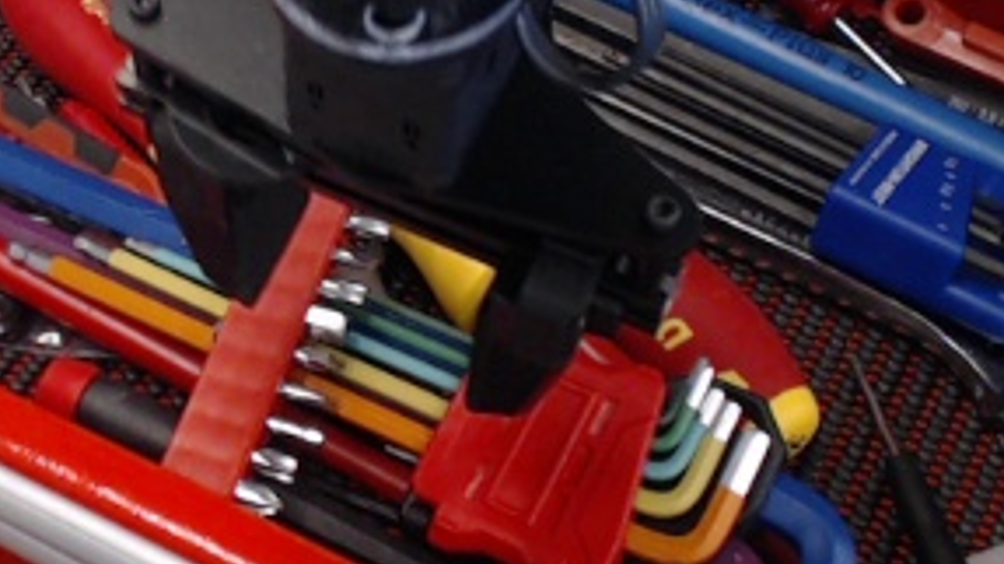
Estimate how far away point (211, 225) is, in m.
0.370
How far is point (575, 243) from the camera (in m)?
0.334
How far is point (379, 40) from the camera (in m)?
0.288
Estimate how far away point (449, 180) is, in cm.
32.8
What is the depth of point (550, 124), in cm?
33.3
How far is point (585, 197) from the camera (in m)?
0.326
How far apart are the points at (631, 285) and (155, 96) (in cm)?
8.4
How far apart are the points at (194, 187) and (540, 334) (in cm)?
6.4
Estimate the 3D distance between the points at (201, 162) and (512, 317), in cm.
5.7
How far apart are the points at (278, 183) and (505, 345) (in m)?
0.065
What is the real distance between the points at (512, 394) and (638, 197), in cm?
5.5
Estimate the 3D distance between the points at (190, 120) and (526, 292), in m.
0.062
